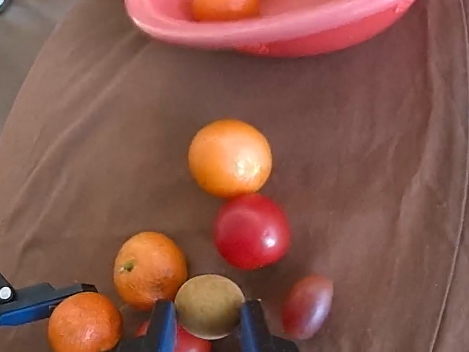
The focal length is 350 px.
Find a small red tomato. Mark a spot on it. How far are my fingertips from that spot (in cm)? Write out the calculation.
Where the fingertips would meet: pixel (209, 318), depth ≈ 12.9 cm
Small red tomato: pixel (251, 226), depth ≈ 13.1 cm
Ahead = object depth - fingertip depth = 13.1 - 12.9 = 0.2 cm
Right of the fingertips ≈ 1.6 cm
Down from the fingertips ≈ -3.5 cm
Straight-line distance = √(ahead² + right² + down²) = √(0.2² + 1.6² + (-3.5)²) = 3.9 cm
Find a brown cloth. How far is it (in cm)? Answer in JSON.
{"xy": [467, 169], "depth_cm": 11.2}
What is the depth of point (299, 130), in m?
0.156
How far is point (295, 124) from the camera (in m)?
0.158
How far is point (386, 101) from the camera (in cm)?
13.7
